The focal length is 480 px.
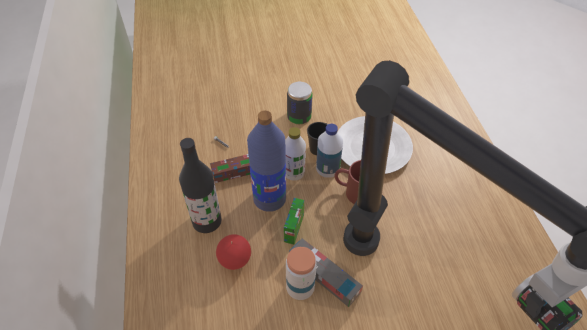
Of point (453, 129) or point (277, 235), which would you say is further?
point (277, 235)

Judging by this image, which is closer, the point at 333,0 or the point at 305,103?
the point at 305,103

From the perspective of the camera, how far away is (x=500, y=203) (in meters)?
1.27

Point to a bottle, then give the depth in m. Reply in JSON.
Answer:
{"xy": [295, 155], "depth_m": 1.233}

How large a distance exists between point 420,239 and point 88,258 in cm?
81.8

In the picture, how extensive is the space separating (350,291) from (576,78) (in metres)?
2.14

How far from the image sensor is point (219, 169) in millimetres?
1288

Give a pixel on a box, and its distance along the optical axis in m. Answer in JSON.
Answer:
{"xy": [333, 277], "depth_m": 1.092}

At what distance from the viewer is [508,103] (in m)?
2.41

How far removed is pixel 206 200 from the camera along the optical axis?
1105mm

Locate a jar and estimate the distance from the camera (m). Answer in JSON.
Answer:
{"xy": [301, 273], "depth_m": 0.994}

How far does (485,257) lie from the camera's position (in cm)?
116.9

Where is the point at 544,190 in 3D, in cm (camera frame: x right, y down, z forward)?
(40.8, 4.1, 77.9)

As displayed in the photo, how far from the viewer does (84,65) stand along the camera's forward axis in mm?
1365

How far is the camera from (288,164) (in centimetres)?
126.9

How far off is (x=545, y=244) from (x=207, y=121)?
98.6 centimetres

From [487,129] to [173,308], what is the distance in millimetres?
1780

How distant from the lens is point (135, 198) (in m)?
1.28

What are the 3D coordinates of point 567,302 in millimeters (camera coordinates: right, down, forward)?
(542, 271, 946)

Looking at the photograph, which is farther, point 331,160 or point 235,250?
point 331,160
